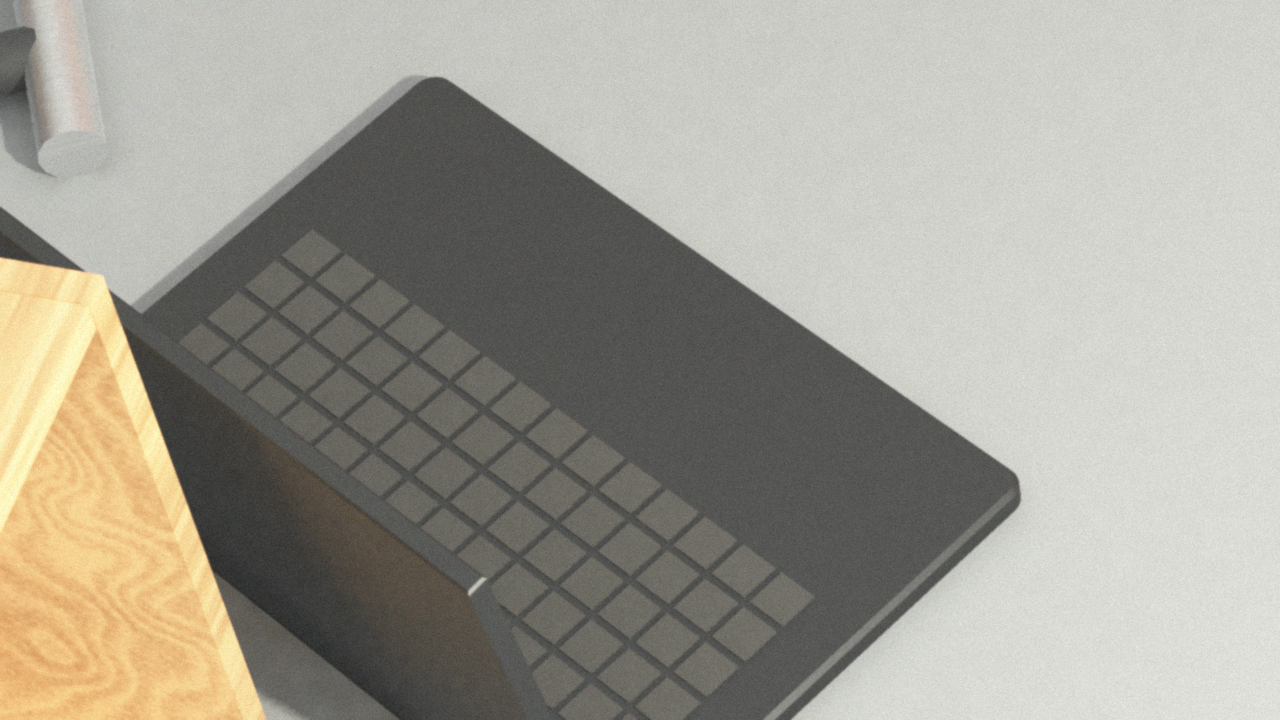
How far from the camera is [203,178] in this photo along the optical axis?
1907mm

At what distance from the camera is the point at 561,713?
67.57 inches

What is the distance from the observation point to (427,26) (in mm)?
1938

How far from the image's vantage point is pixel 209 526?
1.735 meters

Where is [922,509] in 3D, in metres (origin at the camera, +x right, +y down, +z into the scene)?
(0.099, 0.052, 1.748)

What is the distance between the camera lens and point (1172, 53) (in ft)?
6.152

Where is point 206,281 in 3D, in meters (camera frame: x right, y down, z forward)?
(-0.162, -0.029, 1.860)

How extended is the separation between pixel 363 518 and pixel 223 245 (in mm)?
341

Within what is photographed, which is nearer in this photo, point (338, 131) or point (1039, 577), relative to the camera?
point (1039, 577)

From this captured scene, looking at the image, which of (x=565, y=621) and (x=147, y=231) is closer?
(x=565, y=621)

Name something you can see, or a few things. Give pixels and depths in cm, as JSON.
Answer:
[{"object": "laptop", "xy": [536, 442], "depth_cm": 179.0}]

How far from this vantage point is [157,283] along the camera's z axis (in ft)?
6.162

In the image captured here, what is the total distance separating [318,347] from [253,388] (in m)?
0.029

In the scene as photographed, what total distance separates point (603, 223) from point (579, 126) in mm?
61

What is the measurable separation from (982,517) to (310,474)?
28.9 centimetres

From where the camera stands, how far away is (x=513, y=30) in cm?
193.1

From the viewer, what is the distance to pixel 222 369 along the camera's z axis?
1831 mm
